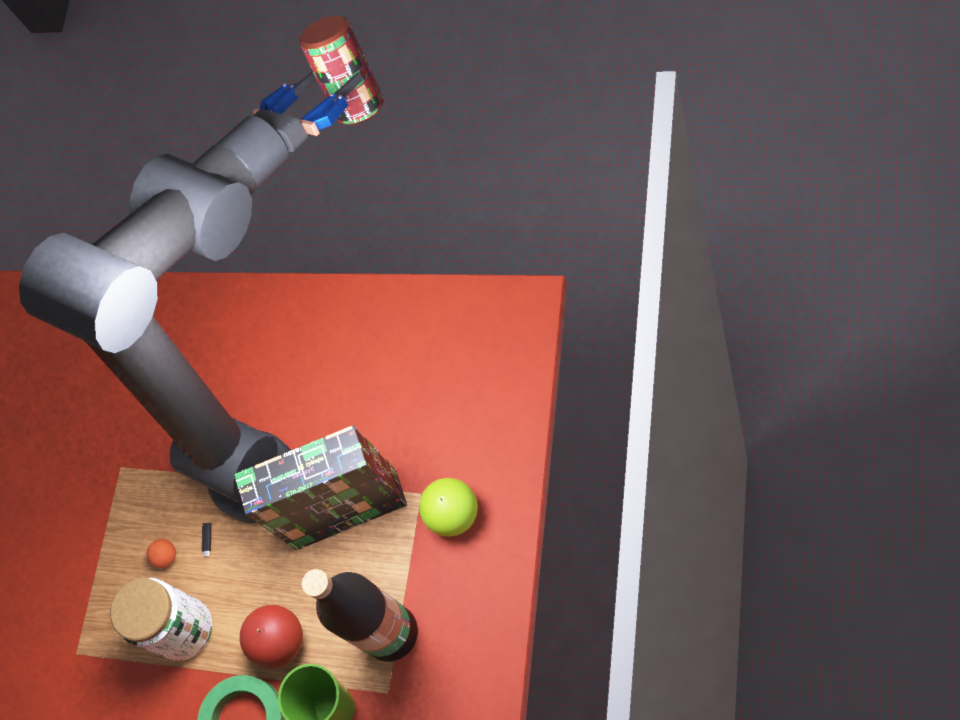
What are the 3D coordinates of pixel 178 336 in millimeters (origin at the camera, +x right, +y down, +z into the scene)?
(-443, -34, 2120)

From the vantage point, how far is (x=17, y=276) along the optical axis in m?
2.22

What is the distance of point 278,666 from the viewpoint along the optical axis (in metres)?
1.86

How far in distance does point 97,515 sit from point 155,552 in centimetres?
13.9

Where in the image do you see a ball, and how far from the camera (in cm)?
[161, 553], 195.8 cm

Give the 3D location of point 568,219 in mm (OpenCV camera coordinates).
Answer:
(186, -295, 3035)

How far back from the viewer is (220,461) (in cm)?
183.3

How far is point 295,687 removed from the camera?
1813 mm

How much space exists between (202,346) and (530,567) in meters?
0.60

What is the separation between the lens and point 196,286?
2144mm

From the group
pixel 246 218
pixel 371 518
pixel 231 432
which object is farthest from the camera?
pixel 371 518

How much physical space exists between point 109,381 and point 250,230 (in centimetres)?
113.0

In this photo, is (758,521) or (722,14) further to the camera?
(722,14)

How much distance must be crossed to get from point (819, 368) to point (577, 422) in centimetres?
48.2

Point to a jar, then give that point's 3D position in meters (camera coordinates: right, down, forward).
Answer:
(161,619), at (-0.400, 0.326, 1.812)

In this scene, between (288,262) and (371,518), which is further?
(288,262)

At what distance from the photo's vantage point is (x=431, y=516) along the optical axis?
1.86 meters

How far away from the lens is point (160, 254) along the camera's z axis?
61.75 inches

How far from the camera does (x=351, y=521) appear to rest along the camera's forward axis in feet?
6.32
